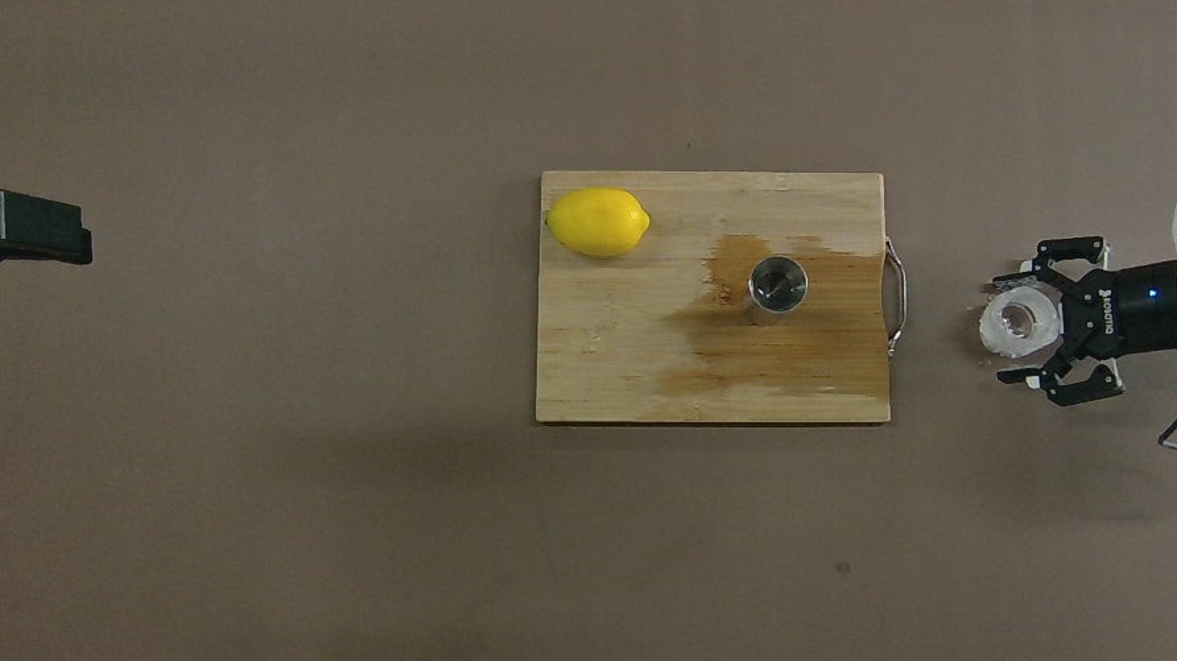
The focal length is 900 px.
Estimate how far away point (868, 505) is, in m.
0.858
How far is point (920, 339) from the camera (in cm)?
88.3
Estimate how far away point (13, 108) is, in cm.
90.4
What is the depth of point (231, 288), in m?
0.879
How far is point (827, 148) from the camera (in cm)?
90.2
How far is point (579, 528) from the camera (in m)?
0.853
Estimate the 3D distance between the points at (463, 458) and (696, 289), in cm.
27.4
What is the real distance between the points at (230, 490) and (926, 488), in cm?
65.6
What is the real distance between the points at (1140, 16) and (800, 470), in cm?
58.2
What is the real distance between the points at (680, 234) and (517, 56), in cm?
25.4
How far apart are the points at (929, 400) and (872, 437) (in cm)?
6.7
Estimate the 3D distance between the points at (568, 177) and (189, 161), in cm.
37.6
